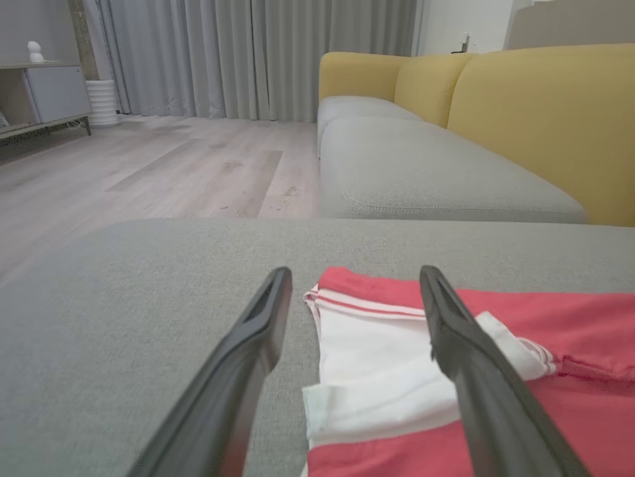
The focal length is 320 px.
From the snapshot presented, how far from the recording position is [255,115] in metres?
3.607

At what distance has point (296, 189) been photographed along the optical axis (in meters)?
1.668

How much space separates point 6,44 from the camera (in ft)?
7.230

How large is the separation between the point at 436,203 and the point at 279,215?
863 mm

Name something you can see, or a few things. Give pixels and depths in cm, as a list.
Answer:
- jersey (627, 371): 17.3 cm

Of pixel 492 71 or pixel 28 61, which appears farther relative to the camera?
pixel 28 61

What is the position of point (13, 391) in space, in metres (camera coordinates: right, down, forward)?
(-0.192, 0.097, 0.211)

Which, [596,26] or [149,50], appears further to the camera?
[149,50]

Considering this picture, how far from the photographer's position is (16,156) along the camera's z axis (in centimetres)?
206.9

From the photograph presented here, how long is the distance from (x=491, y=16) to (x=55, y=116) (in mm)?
2758

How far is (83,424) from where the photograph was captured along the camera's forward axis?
0.620 feet

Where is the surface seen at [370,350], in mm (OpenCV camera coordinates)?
(35, 74, 208)

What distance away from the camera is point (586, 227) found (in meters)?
0.437

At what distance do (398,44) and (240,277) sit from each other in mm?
3744

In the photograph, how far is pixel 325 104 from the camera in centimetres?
227.0

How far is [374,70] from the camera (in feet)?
8.436

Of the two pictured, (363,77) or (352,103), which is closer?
(352,103)

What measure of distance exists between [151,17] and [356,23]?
76.35 inches
